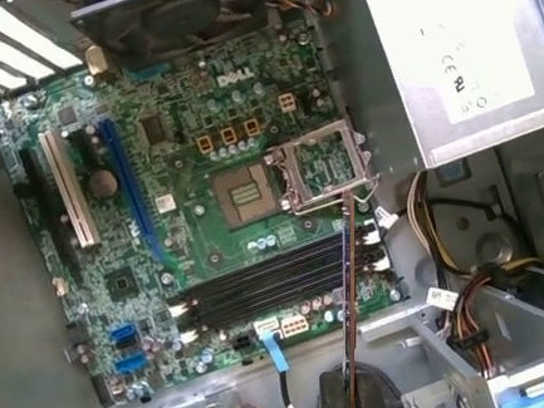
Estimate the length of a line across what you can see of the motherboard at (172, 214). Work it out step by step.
True size ~ 24.9 cm
Edges: (44, 259), (361, 150)
Size in the image = sqrt((361 - 44)**2 + (259 - 150)**2) = 335 px
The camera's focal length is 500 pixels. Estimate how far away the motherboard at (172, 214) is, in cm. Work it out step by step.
Depth = focal length * true size / size in the image = 500 * 24.9 / 335 = 37.2 cm
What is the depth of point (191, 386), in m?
0.39
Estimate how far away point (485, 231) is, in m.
0.39
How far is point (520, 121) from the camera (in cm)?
23.4
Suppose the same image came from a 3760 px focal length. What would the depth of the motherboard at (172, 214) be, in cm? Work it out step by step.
Depth = focal length * true size / size in the image = 3760 * 24.9 / 335 = 279.5 cm
